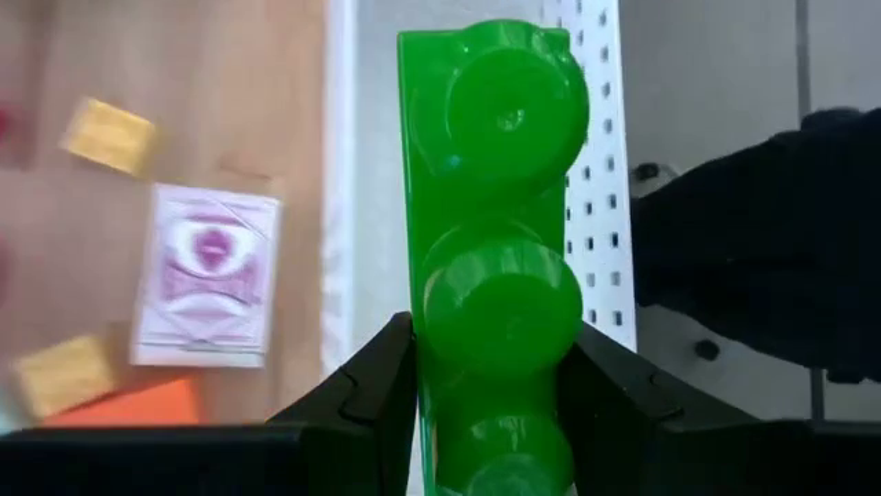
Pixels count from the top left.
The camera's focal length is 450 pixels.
Operator: Suppose the green block seen at (497, 262) gets packed so it sits right over the purple playing card seen at (204, 276). In the photo, does the green block seen at (497, 262) move right or left?
Robot: Left.
Operator: If the picture were mirrored horizontally, on which side of the purple playing card seen at (204, 276) would the green block seen at (497, 262) show up, left or right?
Robot: Left.
Operator: If you ran a tape measure from the lens to each object, which of the green block seen at (497, 262) or the purple playing card seen at (204, 276) would give the smaller reading?
Robot: The green block.
